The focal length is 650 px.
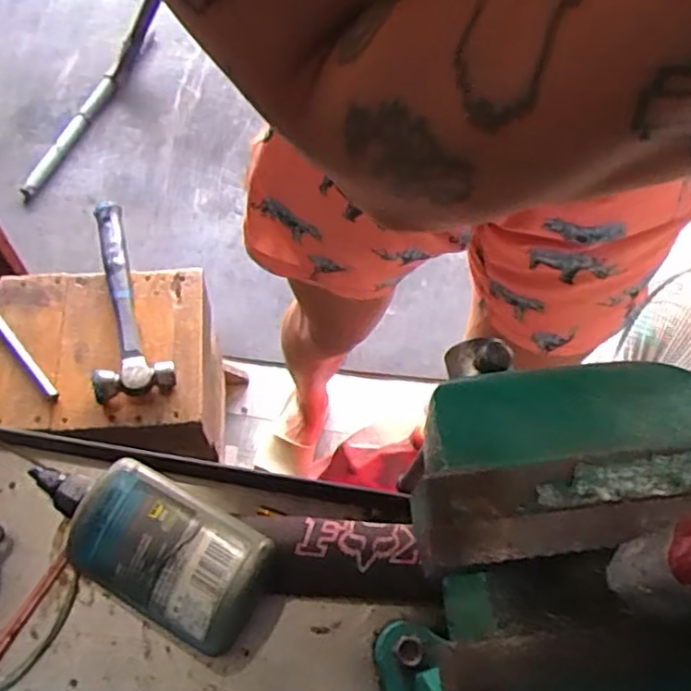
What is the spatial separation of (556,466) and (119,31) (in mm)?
2090

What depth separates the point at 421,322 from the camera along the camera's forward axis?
1.443m

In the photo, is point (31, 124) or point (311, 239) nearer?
point (311, 239)

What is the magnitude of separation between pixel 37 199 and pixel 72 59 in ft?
1.717

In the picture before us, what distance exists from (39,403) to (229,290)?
0.634 meters

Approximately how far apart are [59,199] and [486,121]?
5.199ft

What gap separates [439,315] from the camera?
147.2 cm

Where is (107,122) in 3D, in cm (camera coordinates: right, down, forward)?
(-65.2, -61.1, 174.0)

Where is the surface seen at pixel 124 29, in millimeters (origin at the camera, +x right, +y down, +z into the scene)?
(-668, -955, 1912)

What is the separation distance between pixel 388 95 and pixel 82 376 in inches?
32.79

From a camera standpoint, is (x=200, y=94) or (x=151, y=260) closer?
(x=151, y=260)

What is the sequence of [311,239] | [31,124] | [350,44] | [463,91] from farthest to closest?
1. [31,124]
2. [311,239]
3. [350,44]
4. [463,91]

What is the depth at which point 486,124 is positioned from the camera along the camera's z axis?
16.0cm

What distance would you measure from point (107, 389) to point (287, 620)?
0.576 metres

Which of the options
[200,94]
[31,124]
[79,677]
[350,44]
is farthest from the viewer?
[200,94]

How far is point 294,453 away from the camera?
1.299m

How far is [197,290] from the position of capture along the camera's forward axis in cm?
100.0

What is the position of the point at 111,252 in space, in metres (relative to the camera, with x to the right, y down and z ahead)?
(-0.349, -0.138, 0.952)

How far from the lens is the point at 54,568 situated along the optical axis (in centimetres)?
34.6

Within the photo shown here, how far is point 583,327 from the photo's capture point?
656 mm

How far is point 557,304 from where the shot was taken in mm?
626

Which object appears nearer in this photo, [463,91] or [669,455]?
[463,91]

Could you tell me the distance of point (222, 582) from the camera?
31.6 centimetres
